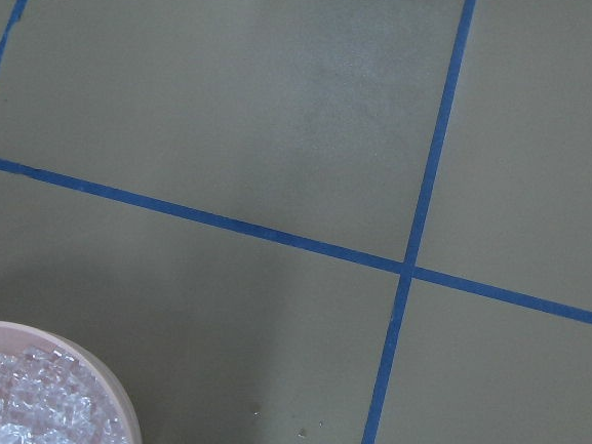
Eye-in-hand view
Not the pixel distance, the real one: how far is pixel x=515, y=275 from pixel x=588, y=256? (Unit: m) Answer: 0.067m.
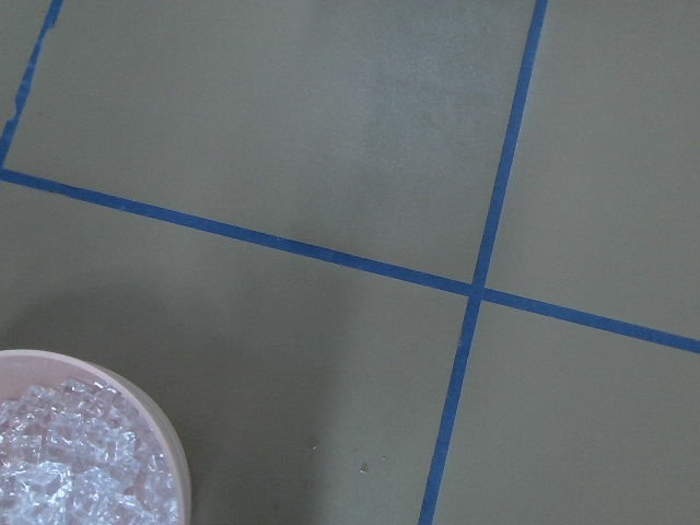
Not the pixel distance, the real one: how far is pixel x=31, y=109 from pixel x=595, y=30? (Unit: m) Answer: 0.483m.
